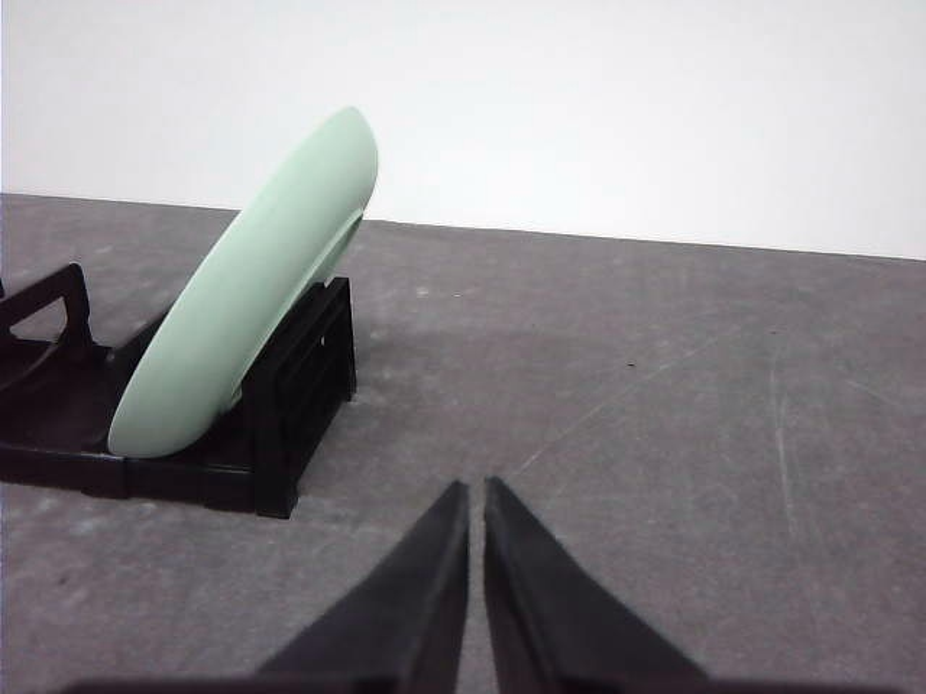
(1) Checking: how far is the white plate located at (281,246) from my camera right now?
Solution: about 24.3cm
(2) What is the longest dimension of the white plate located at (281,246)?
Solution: about 17.3cm
